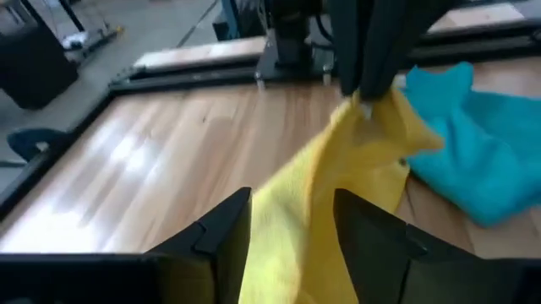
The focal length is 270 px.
Could you estimate how much farther pixel [177, 179] is from the camera than pixel [432, 206]? A rough figure will do. Use a full sentence.
Answer: The difference in camera distance, pixel [177, 179] minus pixel [432, 206], is 8 cm.
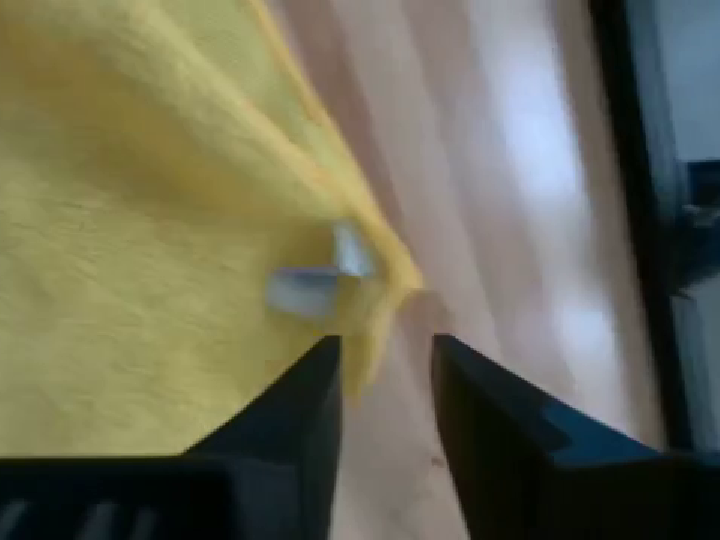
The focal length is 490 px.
Could you estimate how much farther pixel [393, 126] is from the camera than pixel [309, 390]? A rough figure will do. Use a full sentence.
Answer: The difference in camera distance, pixel [393, 126] minus pixel [309, 390], is 10 cm.
